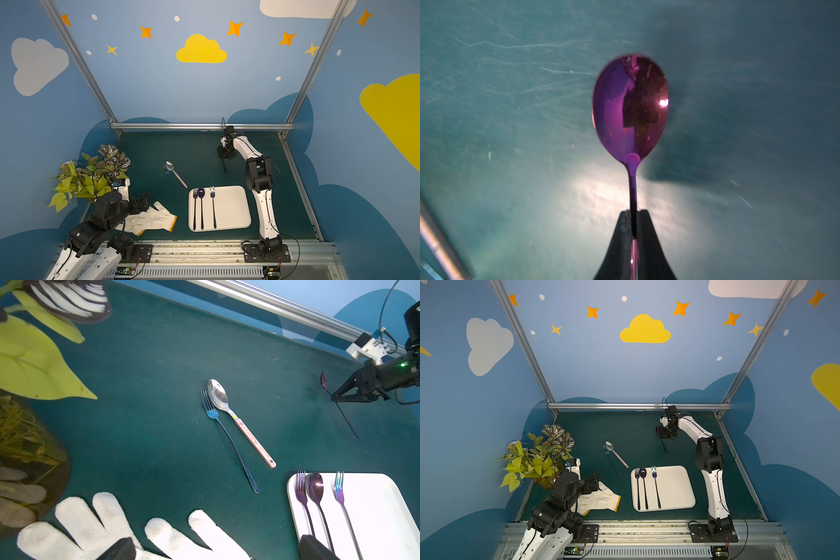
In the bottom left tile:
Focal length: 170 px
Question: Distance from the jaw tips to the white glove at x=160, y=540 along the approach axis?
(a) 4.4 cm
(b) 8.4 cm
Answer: b

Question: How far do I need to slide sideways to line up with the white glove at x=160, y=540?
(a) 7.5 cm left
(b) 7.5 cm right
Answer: a

